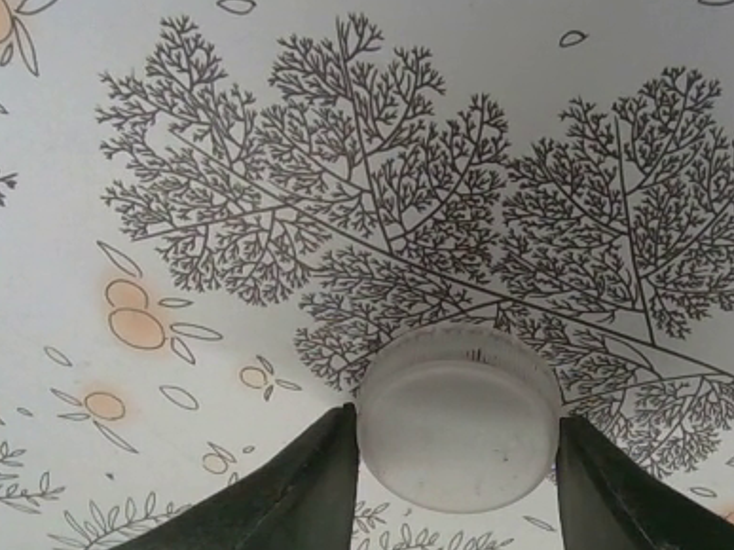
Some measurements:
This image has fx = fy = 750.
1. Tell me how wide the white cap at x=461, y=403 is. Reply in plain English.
The white cap at x=461, y=403 has a width of 3.8 cm.
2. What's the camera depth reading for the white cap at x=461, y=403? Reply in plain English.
The range from the camera to the white cap at x=461, y=403 is 13.6 cm.
